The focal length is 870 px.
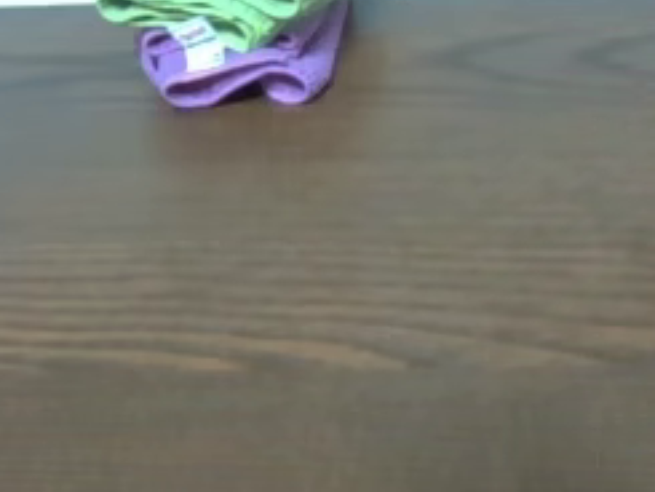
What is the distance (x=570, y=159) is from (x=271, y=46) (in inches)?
6.84

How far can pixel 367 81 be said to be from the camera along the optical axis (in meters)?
0.512

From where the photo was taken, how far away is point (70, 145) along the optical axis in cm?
49.2

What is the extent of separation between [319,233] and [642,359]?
158 mm

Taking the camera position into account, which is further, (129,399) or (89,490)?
(129,399)

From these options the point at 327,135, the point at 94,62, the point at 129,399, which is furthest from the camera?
the point at 94,62

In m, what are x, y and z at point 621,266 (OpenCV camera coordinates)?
(0.124, 0.008, 0.351)

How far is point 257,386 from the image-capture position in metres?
0.328

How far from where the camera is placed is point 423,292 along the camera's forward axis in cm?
35.7

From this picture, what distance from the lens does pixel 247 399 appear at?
1.063 feet

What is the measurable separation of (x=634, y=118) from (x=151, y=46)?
265 mm

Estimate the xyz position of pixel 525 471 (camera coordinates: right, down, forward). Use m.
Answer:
(0.065, 0.075, 0.278)

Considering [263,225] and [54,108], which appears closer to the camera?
[263,225]

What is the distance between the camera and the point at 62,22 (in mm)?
632

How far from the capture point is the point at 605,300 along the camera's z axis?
33.6 centimetres

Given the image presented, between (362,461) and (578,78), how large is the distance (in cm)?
28.8

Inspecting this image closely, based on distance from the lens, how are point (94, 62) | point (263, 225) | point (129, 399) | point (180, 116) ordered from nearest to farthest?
point (129, 399) → point (263, 225) → point (180, 116) → point (94, 62)

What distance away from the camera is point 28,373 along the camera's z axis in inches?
13.95

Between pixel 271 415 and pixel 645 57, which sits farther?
pixel 645 57

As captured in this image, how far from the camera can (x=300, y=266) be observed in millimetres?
382

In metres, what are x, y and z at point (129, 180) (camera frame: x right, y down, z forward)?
(-0.095, -0.032, 0.457)

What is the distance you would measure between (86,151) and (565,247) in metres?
0.259

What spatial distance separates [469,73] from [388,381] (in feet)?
0.803
